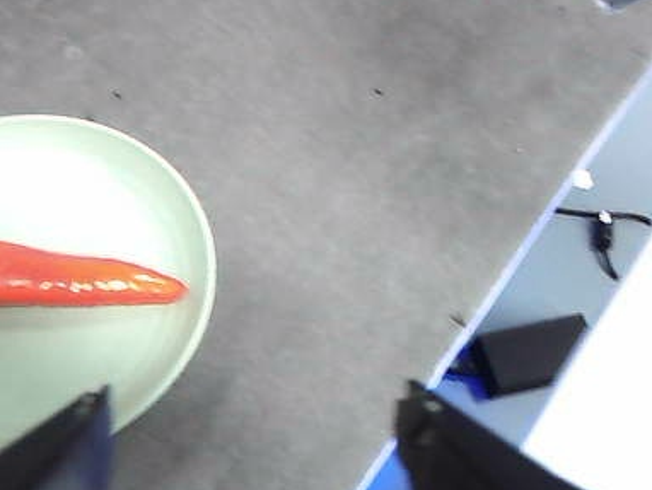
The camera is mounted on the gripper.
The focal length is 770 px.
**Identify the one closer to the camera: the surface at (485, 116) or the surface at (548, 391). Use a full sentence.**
For the surface at (485, 116) versus the surface at (548, 391), closer to the camera is the surface at (548, 391).

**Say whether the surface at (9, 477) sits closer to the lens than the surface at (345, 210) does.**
Yep

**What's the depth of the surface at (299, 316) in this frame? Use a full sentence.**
The surface at (299, 316) appears at a camera distance of 42.5cm.

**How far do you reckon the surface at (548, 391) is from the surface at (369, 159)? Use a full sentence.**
The straight-line distance between the surface at (548, 391) and the surface at (369, 159) is 16.9cm.

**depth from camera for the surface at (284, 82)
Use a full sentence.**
Looking through the camera, the surface at (284, 82) is about 50.3cm away.

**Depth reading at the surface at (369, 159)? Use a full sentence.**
The surface at (369, 159) is at a depth of 48.2cm.

